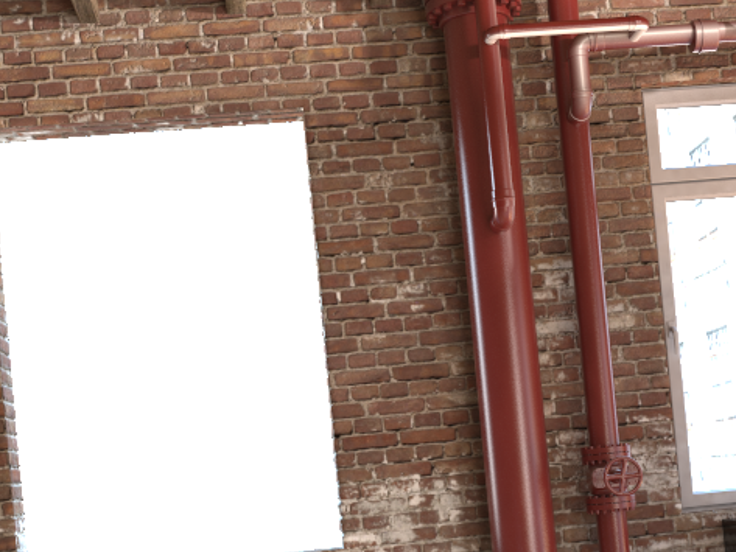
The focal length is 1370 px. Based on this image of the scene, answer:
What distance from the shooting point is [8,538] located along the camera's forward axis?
17.7 feet

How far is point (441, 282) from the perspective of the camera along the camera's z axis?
5.68 metres

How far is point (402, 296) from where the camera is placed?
566 cm

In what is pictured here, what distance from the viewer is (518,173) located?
5.50 meters

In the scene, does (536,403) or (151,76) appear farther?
(151,76)

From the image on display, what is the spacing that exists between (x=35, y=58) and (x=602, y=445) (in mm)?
2753

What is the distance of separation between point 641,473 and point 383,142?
5.67ft

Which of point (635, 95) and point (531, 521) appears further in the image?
point (635, 95)

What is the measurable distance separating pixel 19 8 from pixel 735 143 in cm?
301

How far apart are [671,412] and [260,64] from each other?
2.22 metres

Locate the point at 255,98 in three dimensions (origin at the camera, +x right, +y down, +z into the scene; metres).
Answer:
(-0.46, -0.71, 5.75)

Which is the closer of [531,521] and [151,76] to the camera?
[531,521]

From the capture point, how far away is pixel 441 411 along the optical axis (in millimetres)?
5598

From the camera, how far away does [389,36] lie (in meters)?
5.82

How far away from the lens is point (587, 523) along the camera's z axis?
5.56 metres

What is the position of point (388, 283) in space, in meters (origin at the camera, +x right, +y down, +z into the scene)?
(0.08, 0.04, 5.66)

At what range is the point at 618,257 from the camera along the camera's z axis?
574 cm

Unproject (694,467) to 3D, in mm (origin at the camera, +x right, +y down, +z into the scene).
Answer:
(1388, 806, 5720)

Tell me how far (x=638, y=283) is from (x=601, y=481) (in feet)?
3.02

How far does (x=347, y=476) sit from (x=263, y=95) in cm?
159

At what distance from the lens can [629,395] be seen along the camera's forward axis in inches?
223
